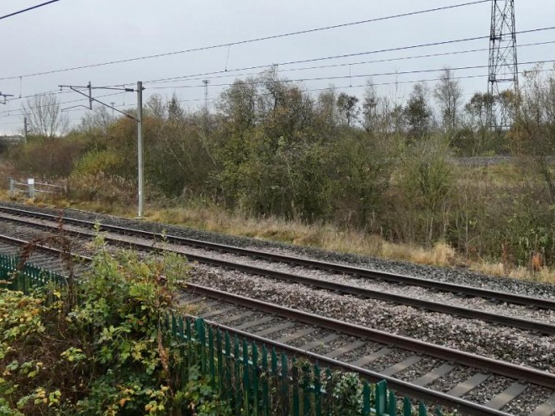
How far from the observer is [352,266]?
36.7 feet

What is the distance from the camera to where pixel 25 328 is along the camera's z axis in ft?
20.2

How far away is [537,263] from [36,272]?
1039 cm

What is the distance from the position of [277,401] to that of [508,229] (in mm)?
12684

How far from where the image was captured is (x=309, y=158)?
63.1ft

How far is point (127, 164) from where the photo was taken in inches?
1105

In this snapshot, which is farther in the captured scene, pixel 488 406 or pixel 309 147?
pixel 309 147

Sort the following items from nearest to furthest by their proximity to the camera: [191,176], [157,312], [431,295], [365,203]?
[157,312], [431,295], [365,203], [191,176]

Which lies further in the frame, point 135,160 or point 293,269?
point 135,160

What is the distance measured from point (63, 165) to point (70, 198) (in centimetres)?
625

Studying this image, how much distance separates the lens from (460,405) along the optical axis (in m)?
4.86

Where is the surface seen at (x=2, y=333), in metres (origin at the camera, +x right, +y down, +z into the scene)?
(-3.05, 1.39, 6.31)

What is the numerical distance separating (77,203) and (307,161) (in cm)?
1314

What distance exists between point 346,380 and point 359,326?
335 centimetres

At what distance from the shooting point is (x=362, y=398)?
12.2 ft

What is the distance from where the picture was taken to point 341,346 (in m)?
6.80

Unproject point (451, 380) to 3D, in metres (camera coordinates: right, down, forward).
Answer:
(2.06, 2.02, 5.58)

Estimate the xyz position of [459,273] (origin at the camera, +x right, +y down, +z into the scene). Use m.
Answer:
(4.16, 1.50, 10.61)

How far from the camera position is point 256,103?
21715mm

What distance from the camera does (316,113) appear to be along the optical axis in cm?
2010

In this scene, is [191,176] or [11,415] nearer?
[11,415]

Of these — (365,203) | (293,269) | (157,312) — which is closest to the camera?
(157,312)

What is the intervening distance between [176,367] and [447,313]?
14.6ft
